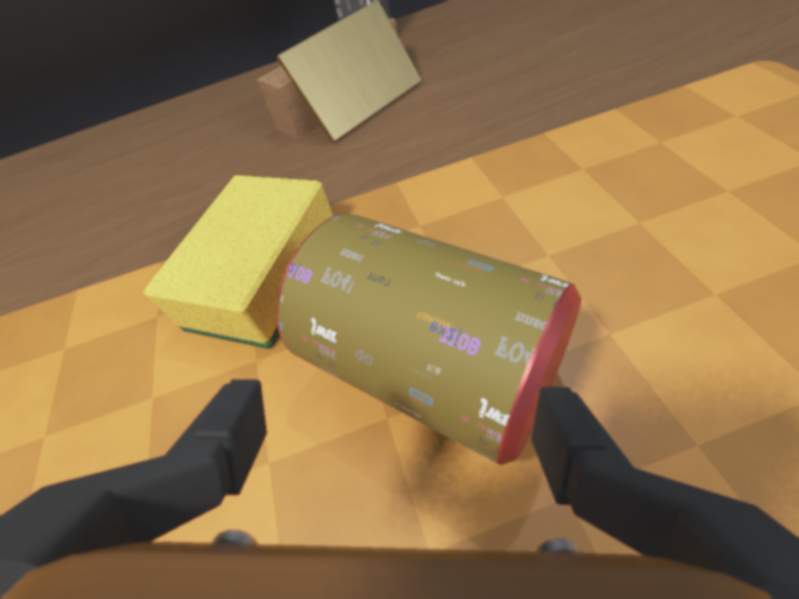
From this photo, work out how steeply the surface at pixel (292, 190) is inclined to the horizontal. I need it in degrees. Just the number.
0
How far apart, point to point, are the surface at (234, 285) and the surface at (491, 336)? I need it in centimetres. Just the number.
14
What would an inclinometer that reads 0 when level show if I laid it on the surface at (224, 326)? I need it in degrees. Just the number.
90
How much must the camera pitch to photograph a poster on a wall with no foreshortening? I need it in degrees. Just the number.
52
